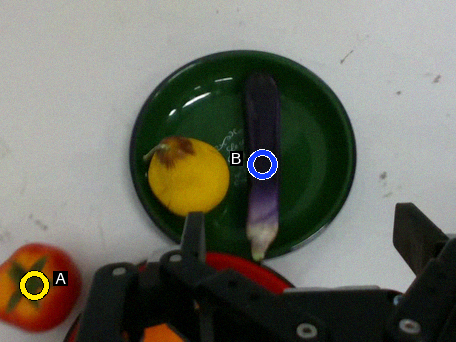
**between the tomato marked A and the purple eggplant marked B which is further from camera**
The purple eggplant, I'd say.

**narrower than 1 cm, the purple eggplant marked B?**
no

